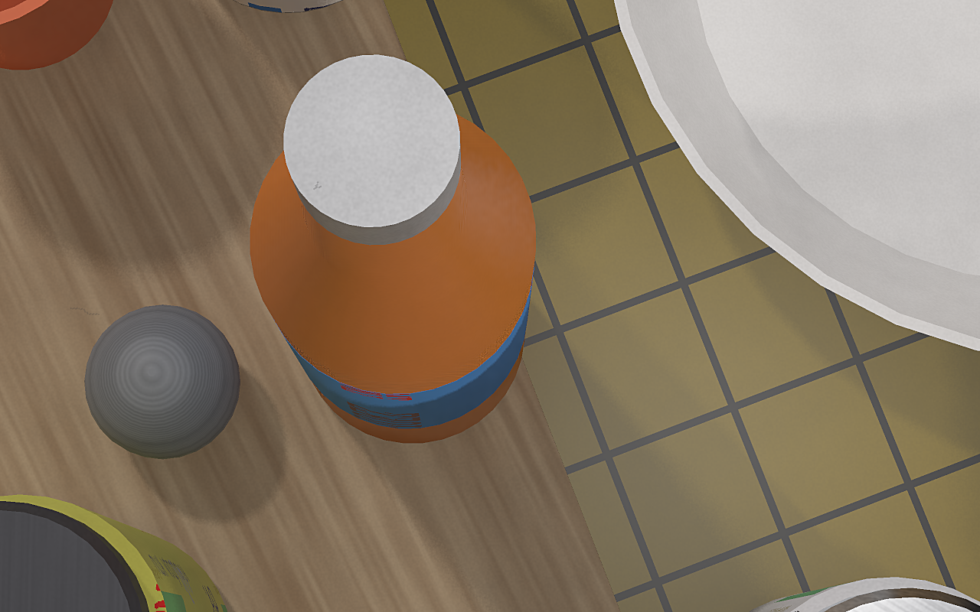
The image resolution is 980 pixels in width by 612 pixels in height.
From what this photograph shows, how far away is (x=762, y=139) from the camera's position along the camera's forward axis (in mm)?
627

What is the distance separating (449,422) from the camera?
584 mm

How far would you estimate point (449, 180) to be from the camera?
1.293 feet

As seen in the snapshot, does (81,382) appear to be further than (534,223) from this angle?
Yes

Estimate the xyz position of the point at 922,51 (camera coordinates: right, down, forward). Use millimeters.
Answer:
(117, -69, 631)

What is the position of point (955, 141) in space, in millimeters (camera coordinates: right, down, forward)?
(125, -44, 627)

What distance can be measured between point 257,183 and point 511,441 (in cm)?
9.8

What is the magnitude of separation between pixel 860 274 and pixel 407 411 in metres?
0.129

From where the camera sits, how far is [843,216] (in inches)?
24.58

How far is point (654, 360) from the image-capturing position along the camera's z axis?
2.042 feet

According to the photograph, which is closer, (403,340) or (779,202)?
(403,340)

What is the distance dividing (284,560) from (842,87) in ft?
0.644

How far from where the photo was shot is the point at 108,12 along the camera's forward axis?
0.636 metres

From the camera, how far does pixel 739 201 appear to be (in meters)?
0.583

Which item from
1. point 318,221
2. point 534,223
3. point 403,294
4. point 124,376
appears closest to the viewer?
point 318,221

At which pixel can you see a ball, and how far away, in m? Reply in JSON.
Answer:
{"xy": [162, 382], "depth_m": 0.582}

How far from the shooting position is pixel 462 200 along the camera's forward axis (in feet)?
1.423

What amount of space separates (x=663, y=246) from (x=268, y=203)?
6.99 inches
